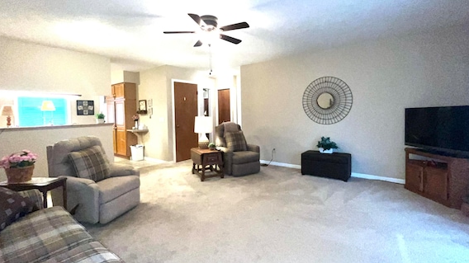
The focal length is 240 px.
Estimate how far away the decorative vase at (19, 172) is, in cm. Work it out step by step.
Endpoints: (4, 170), (34, 166)
Actual span ≈ 31.2 cm
Span in the image = sqrt((34 - 4)^2 + (170 - 166)^2) = 30 px
Distance = focal length * actual span / span in the image = 240 * 31.2 / 30 = 249.6 cm
